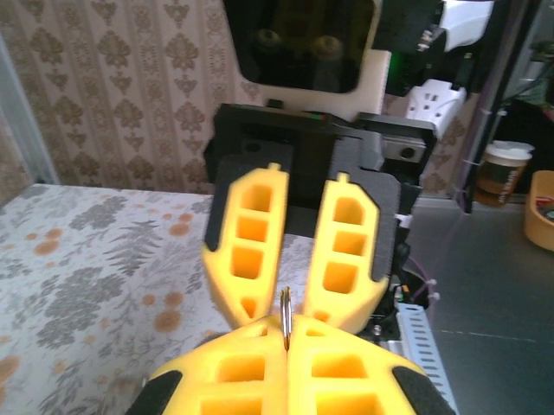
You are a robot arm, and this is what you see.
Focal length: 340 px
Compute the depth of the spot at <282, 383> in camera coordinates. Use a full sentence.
The z-distance from the camera to the spot at <282, 383> is 6.1 cm.
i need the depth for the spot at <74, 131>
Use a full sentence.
Looking through the camera, the spot at <74, 131> is about 79.1 cm away.
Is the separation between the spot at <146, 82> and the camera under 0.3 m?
No
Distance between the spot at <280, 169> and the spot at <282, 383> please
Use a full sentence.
The spot at <282, 383> lies at a distance from the spot at <280, 169> of about 8.3 cm.
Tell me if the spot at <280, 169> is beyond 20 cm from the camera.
No
